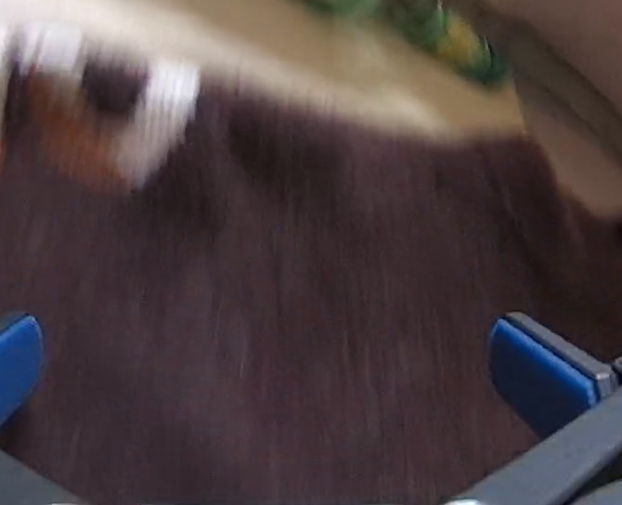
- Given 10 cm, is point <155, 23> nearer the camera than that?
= No
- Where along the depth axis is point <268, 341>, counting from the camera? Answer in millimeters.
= 197
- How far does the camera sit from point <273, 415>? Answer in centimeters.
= 18.7
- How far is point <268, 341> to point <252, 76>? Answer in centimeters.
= 11.0
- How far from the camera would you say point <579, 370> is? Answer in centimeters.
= 10.2
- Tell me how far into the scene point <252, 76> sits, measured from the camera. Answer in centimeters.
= 25.6
